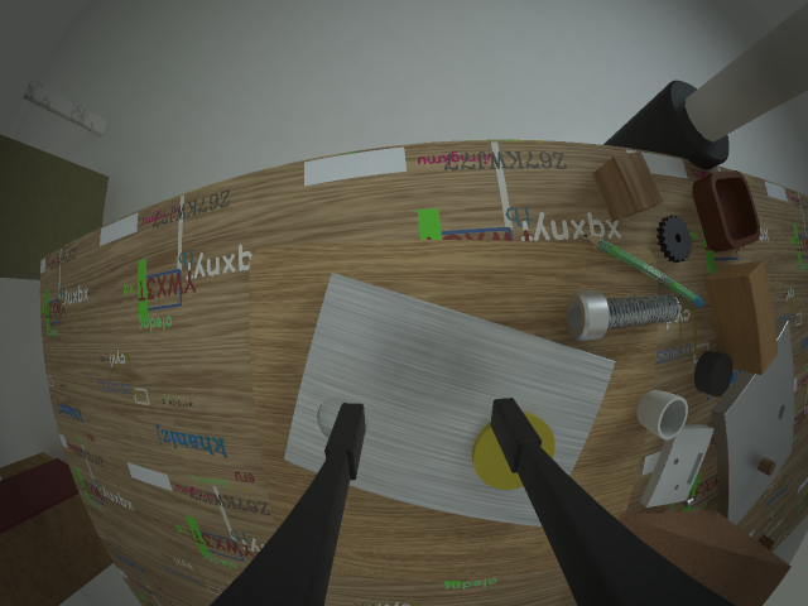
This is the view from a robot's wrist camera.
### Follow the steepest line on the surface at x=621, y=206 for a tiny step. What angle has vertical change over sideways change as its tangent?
around 90°

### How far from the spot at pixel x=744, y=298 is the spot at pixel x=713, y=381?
around 3 in

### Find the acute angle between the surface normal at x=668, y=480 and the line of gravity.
around 1°

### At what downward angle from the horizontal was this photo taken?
around 87°

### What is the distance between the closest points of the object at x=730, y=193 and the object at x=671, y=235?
around 1 in

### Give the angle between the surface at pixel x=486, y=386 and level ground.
around 0°

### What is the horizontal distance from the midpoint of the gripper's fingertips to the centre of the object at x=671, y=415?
around 7 in

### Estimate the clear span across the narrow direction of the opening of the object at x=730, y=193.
around 2 in

